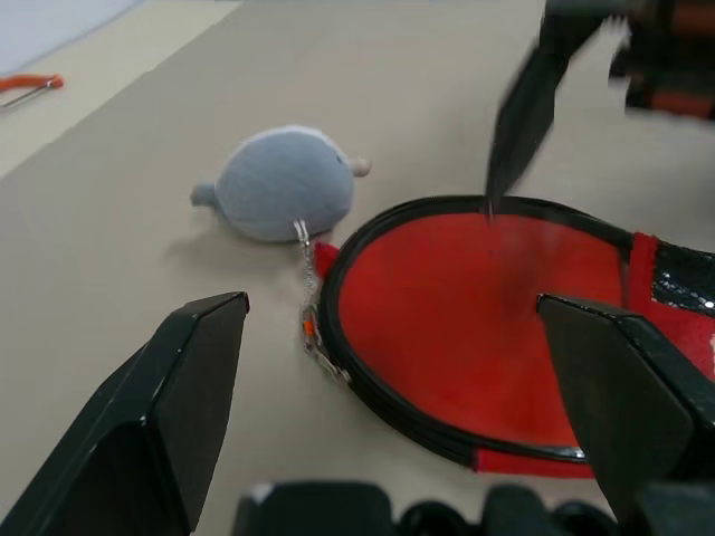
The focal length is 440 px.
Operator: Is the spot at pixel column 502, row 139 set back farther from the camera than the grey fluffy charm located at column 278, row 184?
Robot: No.
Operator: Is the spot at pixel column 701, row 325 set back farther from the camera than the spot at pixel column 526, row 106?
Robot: Yes.
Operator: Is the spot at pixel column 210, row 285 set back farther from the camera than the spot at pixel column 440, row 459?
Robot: Yes.
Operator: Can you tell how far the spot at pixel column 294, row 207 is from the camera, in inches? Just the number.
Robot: 9.7
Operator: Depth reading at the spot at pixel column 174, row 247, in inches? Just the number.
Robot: 10.3
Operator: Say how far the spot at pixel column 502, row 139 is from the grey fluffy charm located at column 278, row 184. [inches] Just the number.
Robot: 5.1
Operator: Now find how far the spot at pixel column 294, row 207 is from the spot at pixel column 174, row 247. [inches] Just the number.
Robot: 3.1
